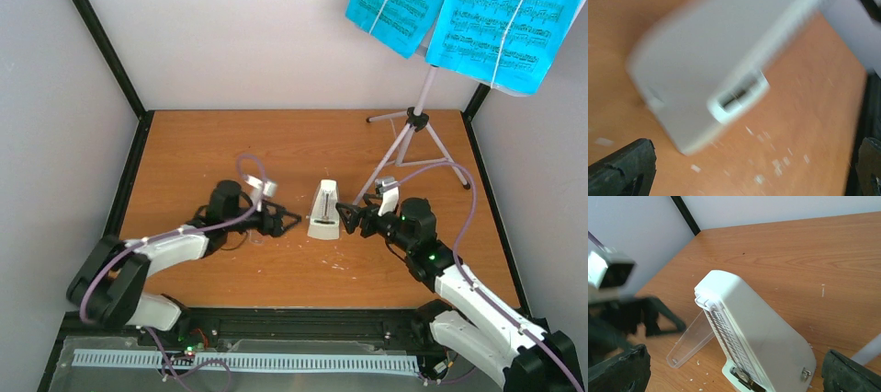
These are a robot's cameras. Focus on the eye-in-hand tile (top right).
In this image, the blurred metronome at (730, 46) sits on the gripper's left.
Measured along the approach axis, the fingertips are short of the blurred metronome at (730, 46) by 2.8 inches.
